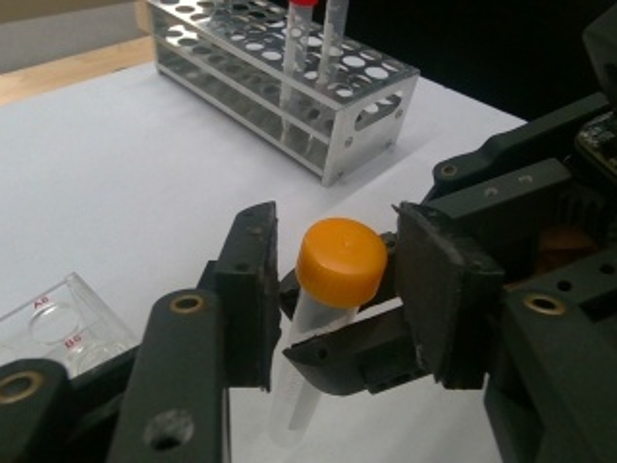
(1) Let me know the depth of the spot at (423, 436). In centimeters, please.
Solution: Roughly 21.2 centimeters.
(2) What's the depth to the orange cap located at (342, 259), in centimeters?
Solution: It's about 9.9 centimeters away.
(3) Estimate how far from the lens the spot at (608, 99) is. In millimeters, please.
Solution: About 127 millimeters from the camera.
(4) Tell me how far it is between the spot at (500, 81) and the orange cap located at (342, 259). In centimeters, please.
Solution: It comes to 95.9 centimeters.
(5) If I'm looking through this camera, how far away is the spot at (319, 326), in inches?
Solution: Looks like 4.4 inches.
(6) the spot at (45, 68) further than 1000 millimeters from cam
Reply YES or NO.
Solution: NO
